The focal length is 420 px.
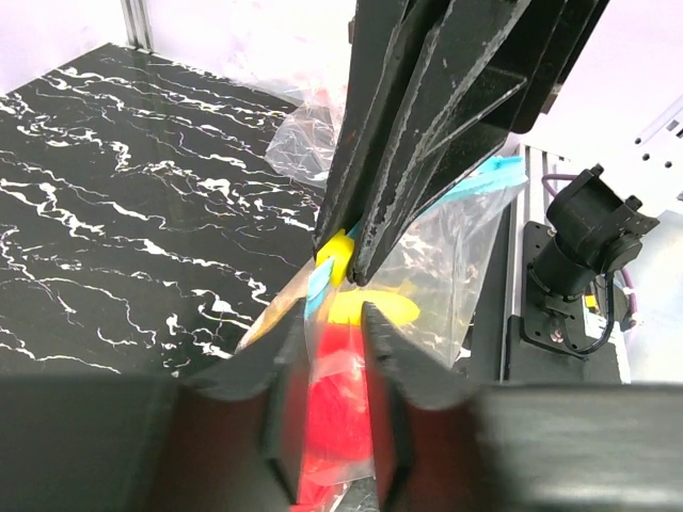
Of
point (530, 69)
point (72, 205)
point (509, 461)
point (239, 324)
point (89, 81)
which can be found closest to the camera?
point (509, 461)

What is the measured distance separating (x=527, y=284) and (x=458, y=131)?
16.79 inches

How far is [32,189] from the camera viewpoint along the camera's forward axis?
1.576ft

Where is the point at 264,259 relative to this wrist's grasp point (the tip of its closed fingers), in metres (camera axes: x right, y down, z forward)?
(-0.086, -0.019, 0.317)

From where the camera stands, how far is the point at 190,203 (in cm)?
50.5

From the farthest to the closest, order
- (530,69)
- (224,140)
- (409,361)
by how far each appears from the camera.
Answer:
(224,140) > (530,69) > (409,361)

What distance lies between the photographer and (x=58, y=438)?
0.031 meters

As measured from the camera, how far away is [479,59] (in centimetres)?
9.1

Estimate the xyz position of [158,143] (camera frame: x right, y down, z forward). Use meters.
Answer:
(-0.254, -0.161, 0.570)

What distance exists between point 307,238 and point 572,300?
0.317 m

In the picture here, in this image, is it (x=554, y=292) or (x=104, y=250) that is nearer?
(x=104, y=250)

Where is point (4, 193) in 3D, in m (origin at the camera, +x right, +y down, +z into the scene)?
(-0.387, -0.076, 0.470)

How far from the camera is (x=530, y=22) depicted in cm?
11.0

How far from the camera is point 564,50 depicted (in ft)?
0.386

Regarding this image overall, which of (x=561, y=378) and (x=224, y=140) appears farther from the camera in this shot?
(x=224, y=140)

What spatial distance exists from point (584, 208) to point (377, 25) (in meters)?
0.386

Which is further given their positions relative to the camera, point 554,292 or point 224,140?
point 224,140

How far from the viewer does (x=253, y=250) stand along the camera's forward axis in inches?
18.59

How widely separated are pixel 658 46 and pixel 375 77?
69.2cm

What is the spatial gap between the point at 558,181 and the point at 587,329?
0.921ft

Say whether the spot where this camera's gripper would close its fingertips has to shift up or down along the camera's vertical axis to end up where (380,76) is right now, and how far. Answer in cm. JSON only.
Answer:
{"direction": "up", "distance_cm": 6.4}

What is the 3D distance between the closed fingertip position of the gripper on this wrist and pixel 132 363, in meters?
0.294

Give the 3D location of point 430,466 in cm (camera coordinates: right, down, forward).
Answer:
(1.0, 2.3, 4.7)

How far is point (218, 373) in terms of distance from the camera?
8.3cm

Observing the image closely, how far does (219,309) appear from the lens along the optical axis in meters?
0.415

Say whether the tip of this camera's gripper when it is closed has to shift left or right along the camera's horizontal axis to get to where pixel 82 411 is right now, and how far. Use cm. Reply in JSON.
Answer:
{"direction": "left", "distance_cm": 1.9}

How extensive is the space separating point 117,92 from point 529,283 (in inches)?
25.73
